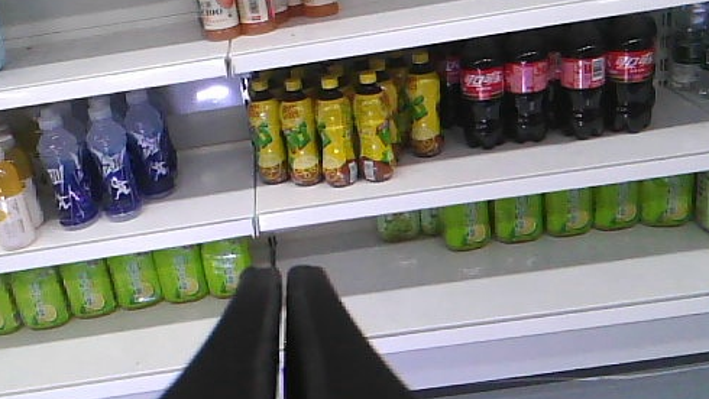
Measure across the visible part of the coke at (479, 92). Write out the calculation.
Physical span ≈ 7.3 cm
Endpoints: (462, 93), (503, 92)
Apparent span = √((503 - 462)² + (93 - 92)²) = 41 px
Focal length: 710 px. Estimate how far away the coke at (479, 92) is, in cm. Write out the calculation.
Distance = focal length · physical span / apparent span = 710 · 7.3 / 41 = 126.4 cm
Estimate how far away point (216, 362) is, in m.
0.087
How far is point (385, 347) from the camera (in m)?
1.204
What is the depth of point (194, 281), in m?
1.489
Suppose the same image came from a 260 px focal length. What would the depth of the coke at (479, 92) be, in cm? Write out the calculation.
Distance = focal length · physical span / apparent span = 260 · 7.3 / 41 = 46.3 cm
